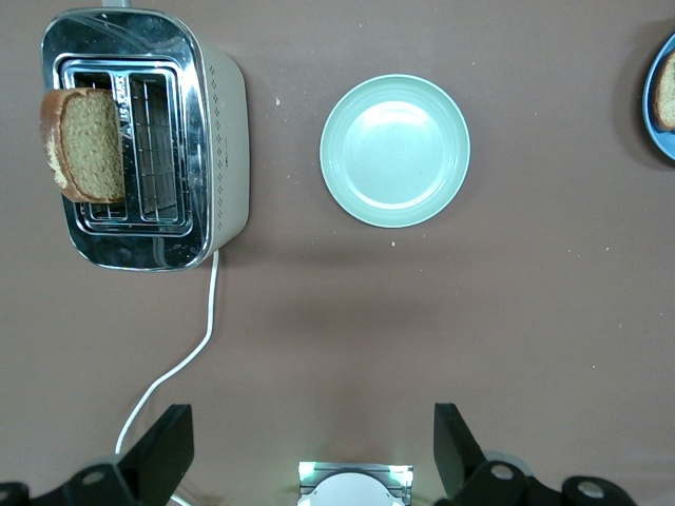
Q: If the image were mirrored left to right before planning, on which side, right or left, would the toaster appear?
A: Right
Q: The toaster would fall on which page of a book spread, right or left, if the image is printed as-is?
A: Left
